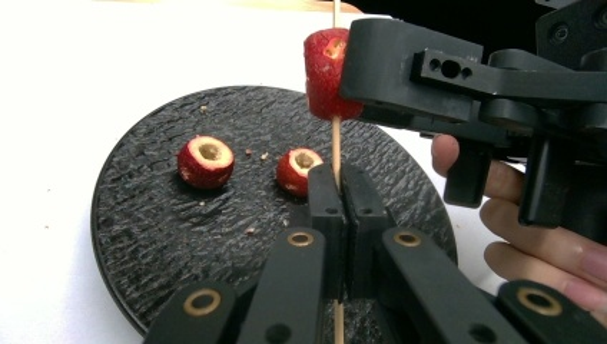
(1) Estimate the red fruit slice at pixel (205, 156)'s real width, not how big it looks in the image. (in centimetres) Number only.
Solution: 3
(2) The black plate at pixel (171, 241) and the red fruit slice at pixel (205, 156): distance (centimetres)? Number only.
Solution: 5
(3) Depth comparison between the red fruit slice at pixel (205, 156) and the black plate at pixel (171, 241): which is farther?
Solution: red fruit slice
